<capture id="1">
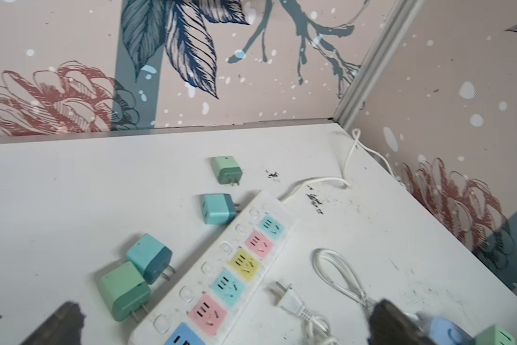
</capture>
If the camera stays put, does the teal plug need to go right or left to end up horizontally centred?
right
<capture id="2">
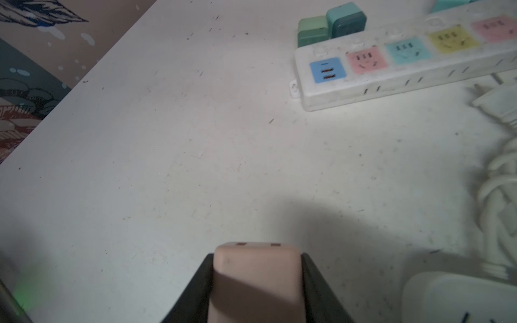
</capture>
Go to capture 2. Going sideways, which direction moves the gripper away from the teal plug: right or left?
left
